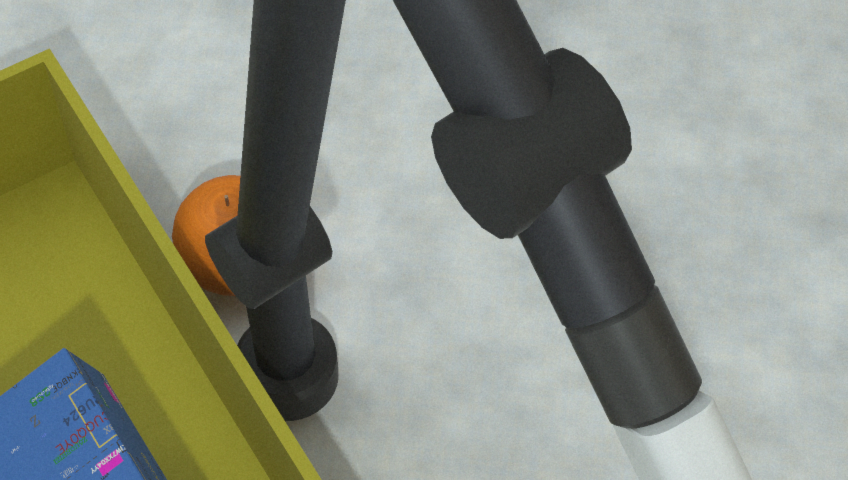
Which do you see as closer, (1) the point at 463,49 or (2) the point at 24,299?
(1) the point at 463,49

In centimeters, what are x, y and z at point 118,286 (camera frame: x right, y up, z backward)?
(-21.5, -3.3, -116.8)

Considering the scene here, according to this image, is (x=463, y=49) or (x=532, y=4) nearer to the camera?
(x=463, y=49)

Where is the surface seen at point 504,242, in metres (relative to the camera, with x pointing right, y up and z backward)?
(0.058, -0.002, -1.190)

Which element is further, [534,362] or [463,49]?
[534,362]

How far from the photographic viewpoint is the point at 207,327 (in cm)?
102.3

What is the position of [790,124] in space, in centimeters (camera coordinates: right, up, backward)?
(27.5, 8.7, -124.5)

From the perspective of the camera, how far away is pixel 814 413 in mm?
1117

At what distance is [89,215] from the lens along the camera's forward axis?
3.935 ft

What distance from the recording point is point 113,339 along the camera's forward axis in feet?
3.757

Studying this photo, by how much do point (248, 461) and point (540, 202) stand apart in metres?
0.532

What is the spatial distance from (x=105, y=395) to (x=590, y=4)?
532 millimetres

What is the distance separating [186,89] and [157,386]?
0.254 m

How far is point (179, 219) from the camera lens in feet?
3.694

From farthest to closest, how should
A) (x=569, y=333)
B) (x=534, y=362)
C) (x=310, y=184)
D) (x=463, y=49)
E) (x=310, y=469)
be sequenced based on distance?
(x=534, y=362)
(x=310, y=469)
(x=310, y=184)
(x=569, y=333)
(x=463, y=49)

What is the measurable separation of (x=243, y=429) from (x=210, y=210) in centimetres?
14.8

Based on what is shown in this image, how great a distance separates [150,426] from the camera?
111.0cm

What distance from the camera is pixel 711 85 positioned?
1265 mm

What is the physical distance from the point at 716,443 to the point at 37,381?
47.9 cm

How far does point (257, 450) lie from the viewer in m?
1.078

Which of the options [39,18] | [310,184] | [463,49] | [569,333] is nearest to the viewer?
[463,49]

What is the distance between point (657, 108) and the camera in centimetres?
125.3

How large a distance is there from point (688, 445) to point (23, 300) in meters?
0.655
